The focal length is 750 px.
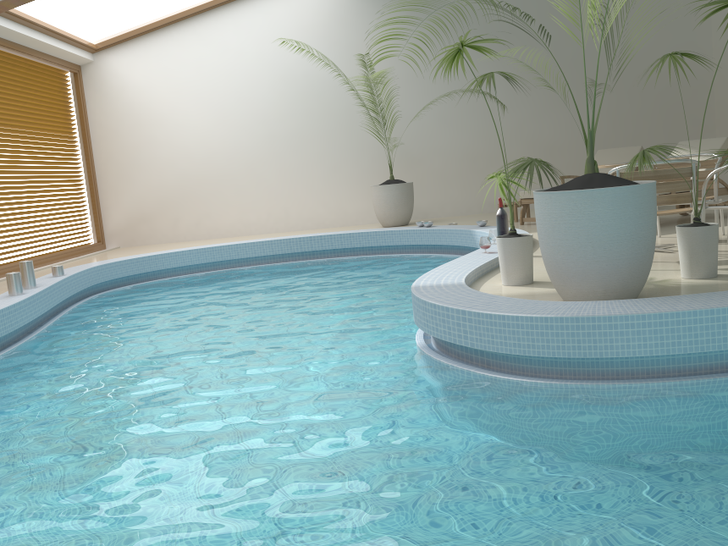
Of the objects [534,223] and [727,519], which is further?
[534,223]

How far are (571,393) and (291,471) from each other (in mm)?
1379

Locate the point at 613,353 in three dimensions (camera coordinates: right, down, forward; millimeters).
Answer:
(1163, 375, 3480)

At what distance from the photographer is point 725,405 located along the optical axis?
3.08 metres

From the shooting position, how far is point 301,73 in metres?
12.2

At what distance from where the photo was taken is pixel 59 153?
1174 centimetres

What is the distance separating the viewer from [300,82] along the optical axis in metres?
12.2

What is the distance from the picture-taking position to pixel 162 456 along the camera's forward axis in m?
3.17

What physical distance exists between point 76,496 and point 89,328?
12.8 feet

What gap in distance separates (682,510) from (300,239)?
8.20m

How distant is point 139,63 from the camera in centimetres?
1224

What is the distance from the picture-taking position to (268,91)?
12.2 meters

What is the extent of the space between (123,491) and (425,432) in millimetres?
1203

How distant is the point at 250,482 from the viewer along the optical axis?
2.79m

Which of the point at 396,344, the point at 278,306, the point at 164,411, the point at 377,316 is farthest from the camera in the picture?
the point at 278,306

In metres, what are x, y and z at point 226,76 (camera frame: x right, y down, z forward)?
(-2.24, -3.19, 12.23)

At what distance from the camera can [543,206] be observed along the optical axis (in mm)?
4045

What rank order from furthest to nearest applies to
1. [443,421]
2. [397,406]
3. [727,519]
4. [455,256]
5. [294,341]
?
1. [455,256]
2. [294,341]
3. [397,406]
4. [443,421]
5. [727,519]

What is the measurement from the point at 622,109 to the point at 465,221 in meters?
3.47

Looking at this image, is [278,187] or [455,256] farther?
[278,187]

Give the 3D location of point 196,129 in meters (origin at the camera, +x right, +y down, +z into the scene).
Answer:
(-2.74, -2.36, 12.36)

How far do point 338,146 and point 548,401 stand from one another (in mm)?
9443

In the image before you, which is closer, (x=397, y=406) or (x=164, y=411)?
(x=397, y=406)
